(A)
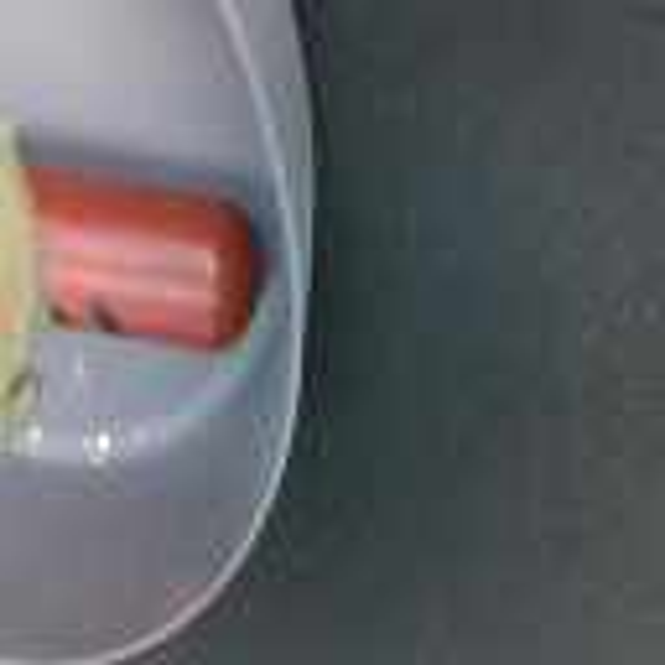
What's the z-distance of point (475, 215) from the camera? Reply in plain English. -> The distance between the lens and point (475, 215) is 11.9 centimeters.
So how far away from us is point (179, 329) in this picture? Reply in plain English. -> From the viewpoint of this photo, point (179, 329) is 11.7 centimeters away.
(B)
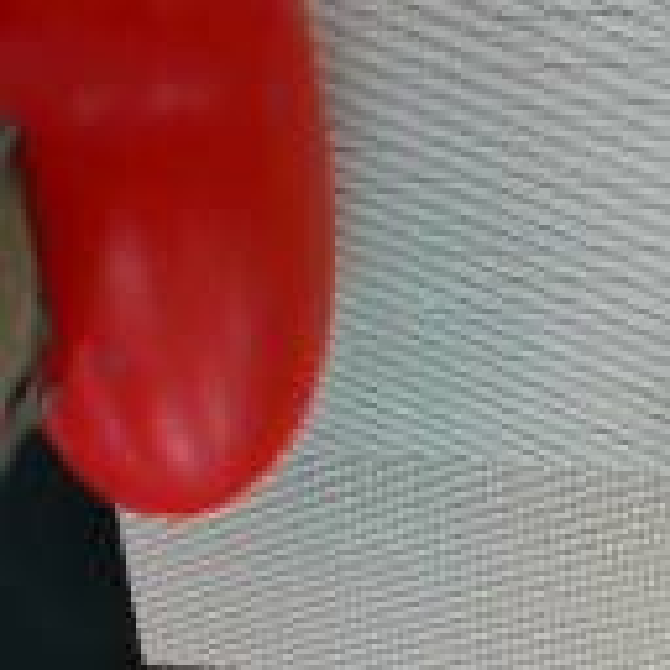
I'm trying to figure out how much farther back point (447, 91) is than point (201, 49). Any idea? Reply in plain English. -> Depth-wise, point (447, 91) exceeds point (201, 49) by 4.0 centimeters.
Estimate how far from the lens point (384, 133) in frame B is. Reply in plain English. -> Point (384, 133) in frame B lies at roughly 10.4 centimeters from the camera.
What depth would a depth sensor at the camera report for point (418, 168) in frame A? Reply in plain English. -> The camera is separated from point (418, 168) in frame A by 11.5 centimeters.
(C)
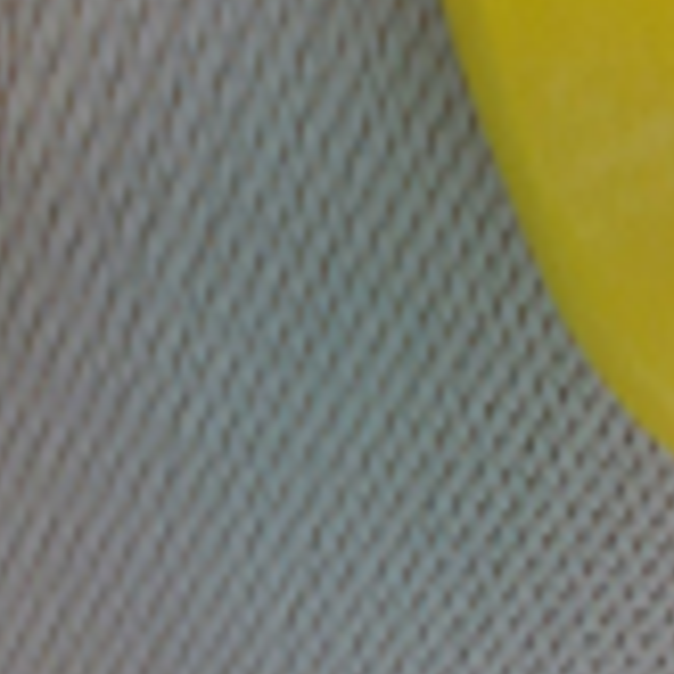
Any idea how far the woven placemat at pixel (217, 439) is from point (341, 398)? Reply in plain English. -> The woven placemat at pixel (217, 439) and point (341, 398) sit about 1.3 centimeters from each other.
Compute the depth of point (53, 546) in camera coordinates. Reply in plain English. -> Point (53, 546) lies at roughly 10.3 centimeters from the camera.
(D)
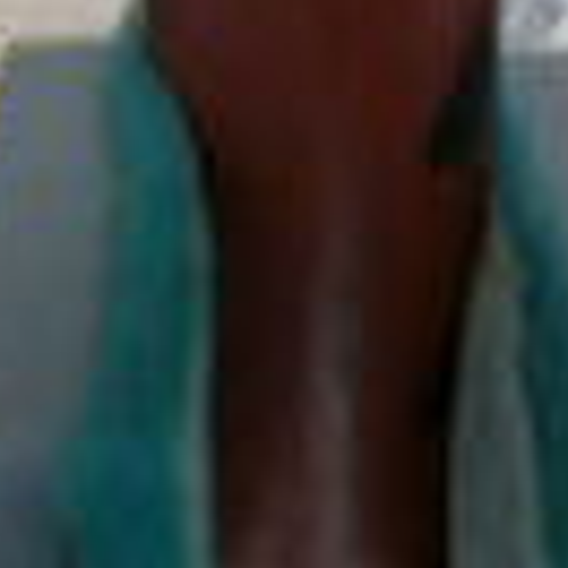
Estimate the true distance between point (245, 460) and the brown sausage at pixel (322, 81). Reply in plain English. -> A straight line from point (245, 460) to the brown sausage at pixel (322, 81) would be 2.2 centimeters long.
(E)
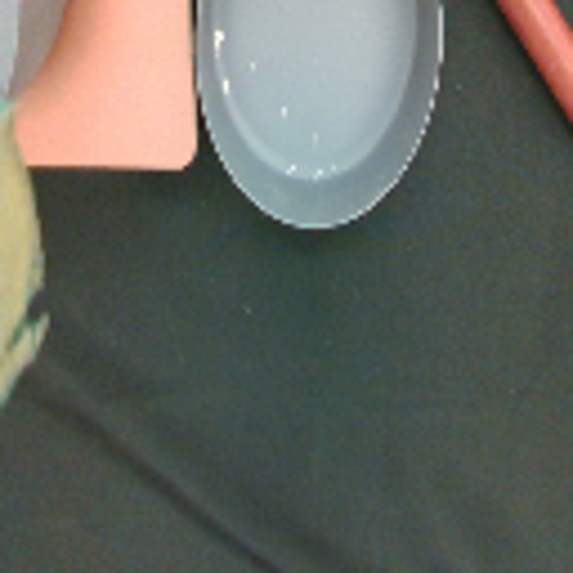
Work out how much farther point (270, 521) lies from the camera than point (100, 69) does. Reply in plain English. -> The depth gap between point (100, 69) and the farther point (270, 521) is 11.7 centimeters.
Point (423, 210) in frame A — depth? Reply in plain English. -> The camera sees point (423, 210) in frame A at a depth of 11.8 centimeters.
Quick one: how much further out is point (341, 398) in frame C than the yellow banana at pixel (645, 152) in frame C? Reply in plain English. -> The distance from the camera to point (341, 398) in frame C exceeds that to the yellow banana at pixel (645, 152) in frame C by 3.4 centimeters.
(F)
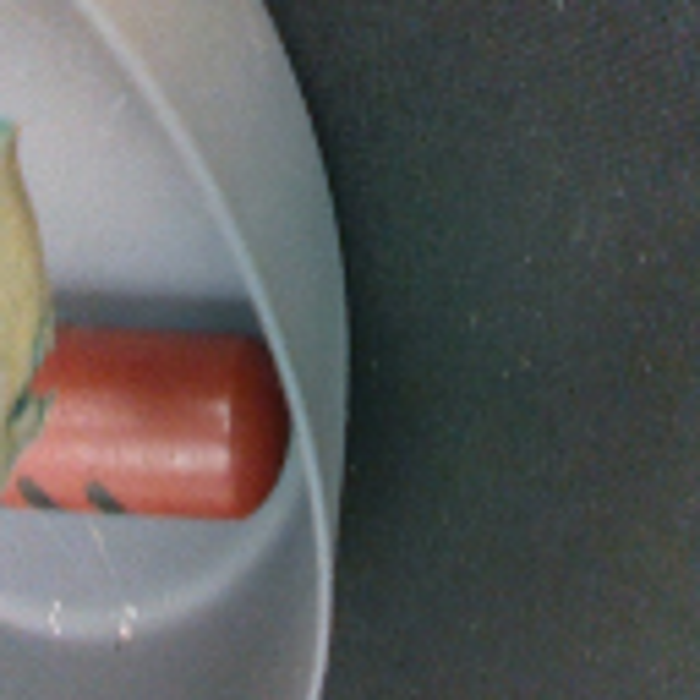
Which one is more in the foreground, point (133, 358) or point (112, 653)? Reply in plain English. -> Looking at point (133, 358) and point (112, 653), what sits nearer the lens is point (133, 358).
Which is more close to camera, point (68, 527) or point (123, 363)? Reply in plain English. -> Between point (68, 527) and point (123, 363), the one closer to the camera is point (123, 363).
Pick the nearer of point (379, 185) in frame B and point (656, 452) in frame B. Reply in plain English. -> For point (379, 185) in frame B versus point (656, 452) in frame B, closer to the camera is point (379, 185) in frame B.
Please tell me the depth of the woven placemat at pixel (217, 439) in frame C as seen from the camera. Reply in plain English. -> The depth of the woven placemat at pixel (217, 439) in frame C is 10.0 centimeters.
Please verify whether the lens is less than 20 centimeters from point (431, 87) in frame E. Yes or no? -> No.
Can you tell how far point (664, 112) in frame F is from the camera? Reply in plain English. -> Looking through the camera, point (664, 112) in frame F is about 9.0 centimeters away.
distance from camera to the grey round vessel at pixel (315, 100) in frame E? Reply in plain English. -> The camera sees the grey round vessel at pixel (315, 100) in frame E at a depth of 31.4 centimeters.
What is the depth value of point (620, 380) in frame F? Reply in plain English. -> The depth of point (620, 380) in frame F is 10.5 centimeters.
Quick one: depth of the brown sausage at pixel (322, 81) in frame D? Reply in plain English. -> The brown sausage at pixel (322, 81) in frame D is at a depth of 6.8 centimeters.
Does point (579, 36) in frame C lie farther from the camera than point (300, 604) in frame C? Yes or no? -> No.
